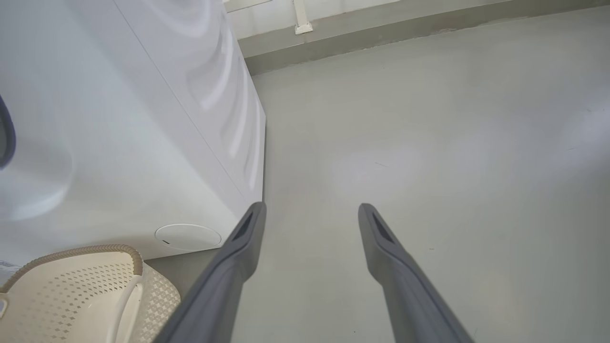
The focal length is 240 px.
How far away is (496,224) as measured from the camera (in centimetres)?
42.0

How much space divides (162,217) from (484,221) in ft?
1.843

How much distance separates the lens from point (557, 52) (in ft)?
2.293

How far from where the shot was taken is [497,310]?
34.1cm

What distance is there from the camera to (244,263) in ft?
0.269

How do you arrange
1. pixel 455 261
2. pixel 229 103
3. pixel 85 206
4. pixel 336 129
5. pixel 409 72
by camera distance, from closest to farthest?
pixel 85 206
pixel 455 261
pixel 229 103
pixel 336 129
pixel 409 72

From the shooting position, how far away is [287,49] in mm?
932

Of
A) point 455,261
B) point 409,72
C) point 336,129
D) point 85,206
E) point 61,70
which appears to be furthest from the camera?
point 409,72

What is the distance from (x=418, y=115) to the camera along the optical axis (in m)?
0.641

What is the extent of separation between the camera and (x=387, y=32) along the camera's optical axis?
0.902 m

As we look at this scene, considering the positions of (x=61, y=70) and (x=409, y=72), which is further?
(x=409, y=72)

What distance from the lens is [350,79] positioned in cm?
82.6

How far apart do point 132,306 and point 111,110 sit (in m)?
0.266

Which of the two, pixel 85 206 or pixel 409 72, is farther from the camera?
pixel 409 72

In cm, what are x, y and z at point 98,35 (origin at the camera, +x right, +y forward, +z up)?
(-16.6, 17.9, 12.4)

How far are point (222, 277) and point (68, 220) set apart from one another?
446mm

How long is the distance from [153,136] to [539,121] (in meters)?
0.795

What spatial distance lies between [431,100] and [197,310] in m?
0.781

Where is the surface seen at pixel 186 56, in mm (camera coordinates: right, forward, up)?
(-162, 312, 180)

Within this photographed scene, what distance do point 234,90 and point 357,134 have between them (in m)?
0.333

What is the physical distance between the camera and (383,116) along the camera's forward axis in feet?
2.188

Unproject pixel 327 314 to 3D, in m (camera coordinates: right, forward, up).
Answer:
(0.036, 0.383, -0.206)

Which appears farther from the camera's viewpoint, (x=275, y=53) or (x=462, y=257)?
(x=275, y=53)
